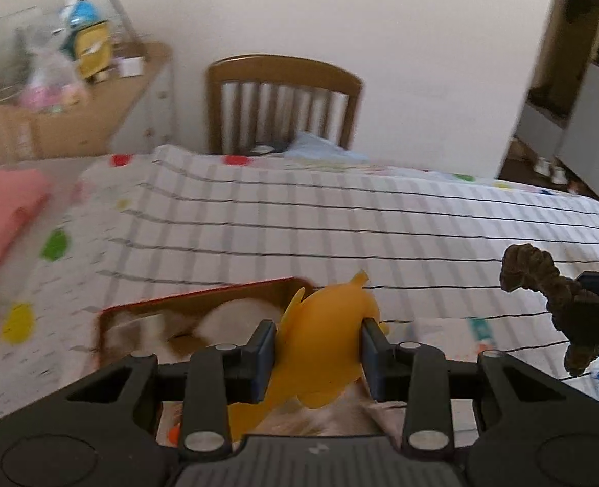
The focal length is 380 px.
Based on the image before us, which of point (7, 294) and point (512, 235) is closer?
point (7, 294)

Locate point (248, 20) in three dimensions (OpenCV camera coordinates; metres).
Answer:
(-0.157, -0.655, 0.988)

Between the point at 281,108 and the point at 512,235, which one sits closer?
the point at 512,235

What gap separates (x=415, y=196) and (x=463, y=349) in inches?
11.27

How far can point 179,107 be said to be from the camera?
113.7 centimetres

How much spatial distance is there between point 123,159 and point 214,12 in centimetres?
67.7

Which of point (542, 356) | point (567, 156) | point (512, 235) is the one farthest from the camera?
point (567, 156)

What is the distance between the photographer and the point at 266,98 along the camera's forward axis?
1.12 meters

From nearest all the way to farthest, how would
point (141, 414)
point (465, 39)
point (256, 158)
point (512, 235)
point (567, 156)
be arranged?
1. point (141, 414)
2. point (512, 235)
3. point (256, 158)
4. point (465, 39)
5. point (567, 156)

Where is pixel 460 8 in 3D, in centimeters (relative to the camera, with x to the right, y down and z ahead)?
(51.5, -76.7, 99.6)

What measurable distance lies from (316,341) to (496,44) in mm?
1368

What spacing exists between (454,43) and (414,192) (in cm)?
85.5

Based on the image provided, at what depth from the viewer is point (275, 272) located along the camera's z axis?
0.41 metres

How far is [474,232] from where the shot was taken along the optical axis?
19.75 inches

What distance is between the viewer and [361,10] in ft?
3.27

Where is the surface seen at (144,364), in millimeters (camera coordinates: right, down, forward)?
(-41, 32, 92)

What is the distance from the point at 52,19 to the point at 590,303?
2.177 feet

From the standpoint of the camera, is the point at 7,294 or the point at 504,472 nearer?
the point at 504,472

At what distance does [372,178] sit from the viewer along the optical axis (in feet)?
1.90

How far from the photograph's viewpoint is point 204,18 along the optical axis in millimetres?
964

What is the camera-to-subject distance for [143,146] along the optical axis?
810mm

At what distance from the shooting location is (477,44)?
1.08 metres

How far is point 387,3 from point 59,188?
1.03 metres
